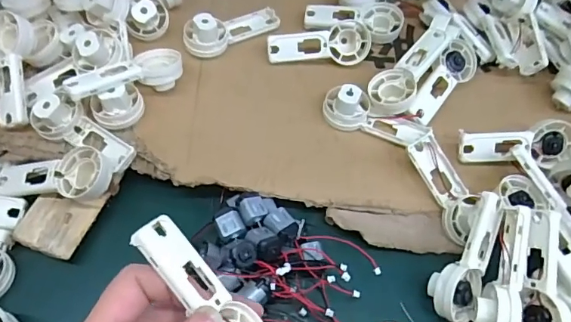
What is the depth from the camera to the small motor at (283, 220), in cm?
34.0
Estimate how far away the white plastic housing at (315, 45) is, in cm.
42.6
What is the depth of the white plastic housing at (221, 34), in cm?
42.4
